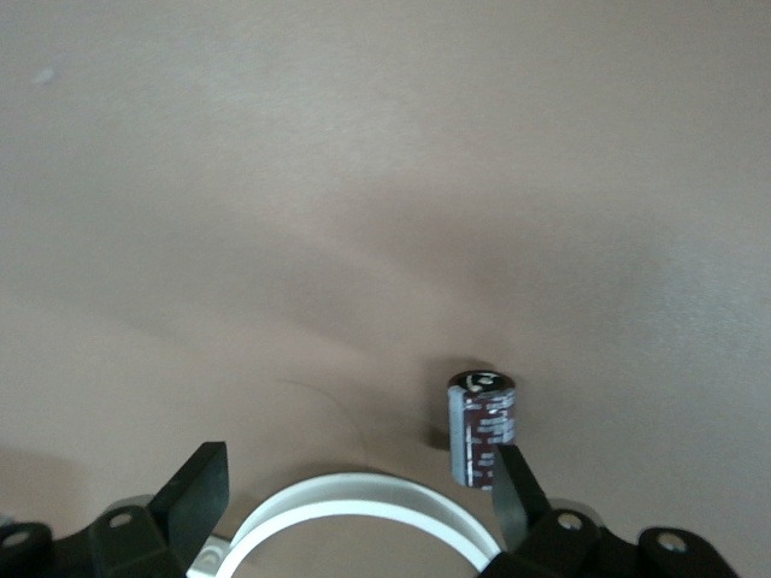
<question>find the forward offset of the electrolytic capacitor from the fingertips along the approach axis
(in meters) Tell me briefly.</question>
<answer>Something like 0.038 m.</answer>
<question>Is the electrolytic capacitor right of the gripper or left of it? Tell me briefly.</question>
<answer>Right, that's it.</answer>
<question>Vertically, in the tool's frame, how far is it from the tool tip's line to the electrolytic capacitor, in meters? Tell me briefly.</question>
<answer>Approximately 0.015 m up.</answer>
